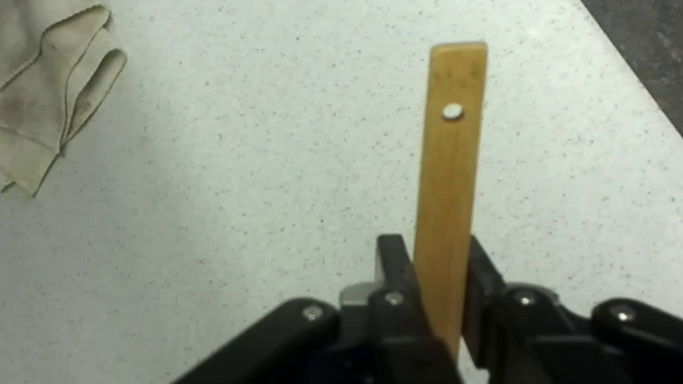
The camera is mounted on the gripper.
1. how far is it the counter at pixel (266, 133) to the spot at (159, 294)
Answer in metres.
About 0.127 m.
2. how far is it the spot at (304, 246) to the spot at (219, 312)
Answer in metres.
About 0.069 m.
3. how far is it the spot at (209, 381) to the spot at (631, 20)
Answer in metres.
About 1.180 m.
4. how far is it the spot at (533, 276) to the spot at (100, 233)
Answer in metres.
About 0.283 m.
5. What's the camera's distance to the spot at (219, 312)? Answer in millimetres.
About 357 mm.
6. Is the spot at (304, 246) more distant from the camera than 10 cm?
Yes.
